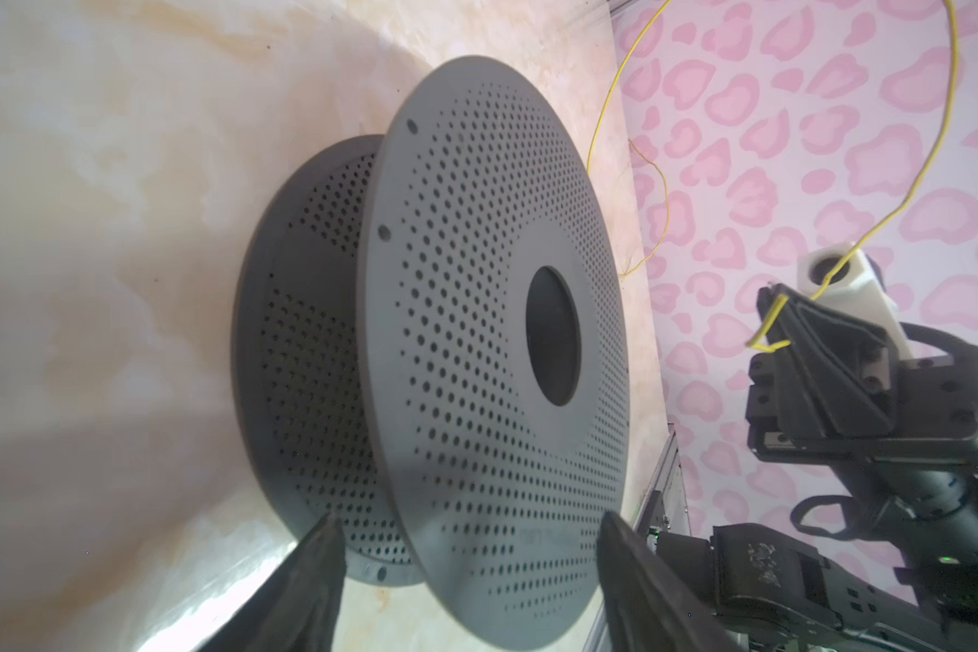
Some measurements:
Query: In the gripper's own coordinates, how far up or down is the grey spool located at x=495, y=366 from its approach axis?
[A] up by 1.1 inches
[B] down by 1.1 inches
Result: A
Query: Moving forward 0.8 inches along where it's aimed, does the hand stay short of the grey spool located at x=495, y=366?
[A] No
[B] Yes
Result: B
